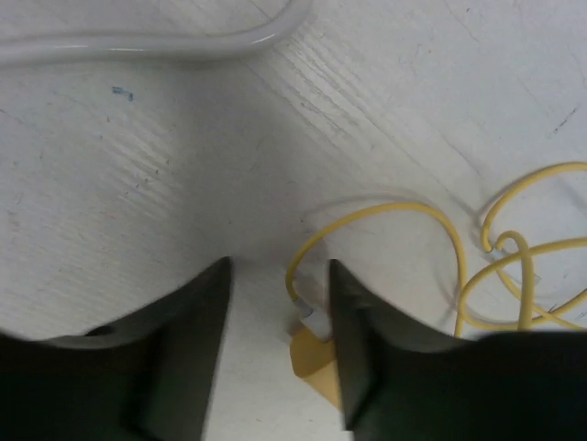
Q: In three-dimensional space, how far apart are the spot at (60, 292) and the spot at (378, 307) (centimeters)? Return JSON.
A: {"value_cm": 12.8}
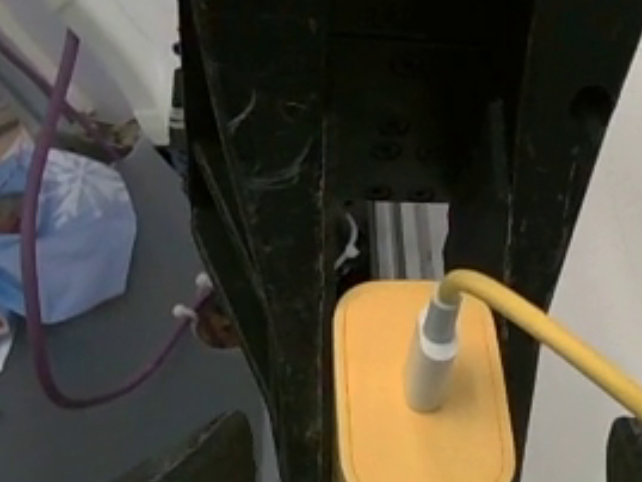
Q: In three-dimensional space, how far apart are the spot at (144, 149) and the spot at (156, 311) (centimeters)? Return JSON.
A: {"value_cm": 22.6}
